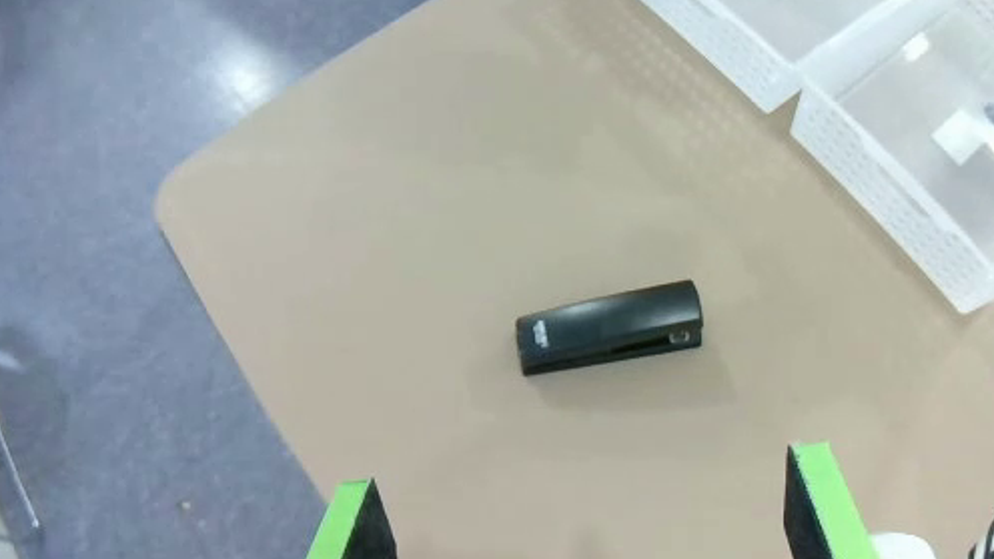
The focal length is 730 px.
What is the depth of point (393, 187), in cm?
52.4
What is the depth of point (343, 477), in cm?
44.6
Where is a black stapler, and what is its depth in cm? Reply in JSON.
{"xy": [650, 321], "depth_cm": 43.2}
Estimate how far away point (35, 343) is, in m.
1.455
